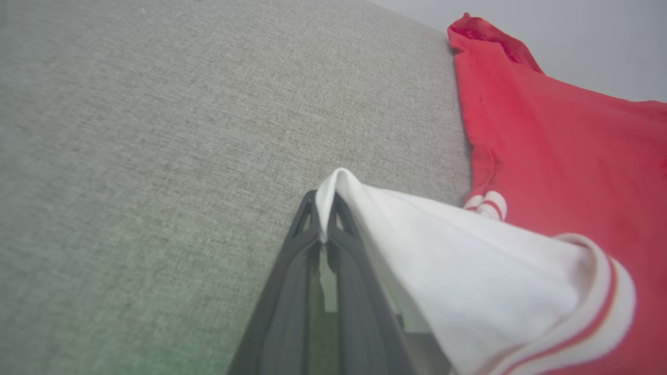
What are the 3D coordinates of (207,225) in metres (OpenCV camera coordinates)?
(-0.049, 0.018, 0.099)

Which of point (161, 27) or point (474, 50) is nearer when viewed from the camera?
point (161, 27)

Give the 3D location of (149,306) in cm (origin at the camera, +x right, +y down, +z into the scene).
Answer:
(-6.1, 4.2, 8.2)

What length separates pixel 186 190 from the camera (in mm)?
103

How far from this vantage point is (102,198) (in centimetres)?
9.3

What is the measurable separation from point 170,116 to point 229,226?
0.063 m

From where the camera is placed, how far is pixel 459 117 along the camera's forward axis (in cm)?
18.7

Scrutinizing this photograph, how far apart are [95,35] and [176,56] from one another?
48 mm

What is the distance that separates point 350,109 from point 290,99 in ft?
0.121

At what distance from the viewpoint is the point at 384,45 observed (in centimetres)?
22.4

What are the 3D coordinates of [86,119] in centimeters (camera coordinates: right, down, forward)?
(-10.9, -2.7, 10.7)

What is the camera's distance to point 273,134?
0.130m

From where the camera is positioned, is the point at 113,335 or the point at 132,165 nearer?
the point at 113,335

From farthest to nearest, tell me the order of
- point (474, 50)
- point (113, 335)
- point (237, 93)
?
point (474, 50) → point (237, 93) → point (113, 335)

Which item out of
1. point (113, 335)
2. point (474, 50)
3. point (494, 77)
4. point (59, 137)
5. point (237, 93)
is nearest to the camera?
point (113, 335)

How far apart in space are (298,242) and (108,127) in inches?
4.07

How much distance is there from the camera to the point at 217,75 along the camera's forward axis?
0.466 ft

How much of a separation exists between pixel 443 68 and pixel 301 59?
13.6cm

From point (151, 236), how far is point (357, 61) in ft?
0.567

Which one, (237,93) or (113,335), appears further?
(237,93)

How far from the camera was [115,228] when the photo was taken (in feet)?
0.293

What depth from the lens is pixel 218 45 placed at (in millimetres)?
158

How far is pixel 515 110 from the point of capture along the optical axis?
0.198 metres
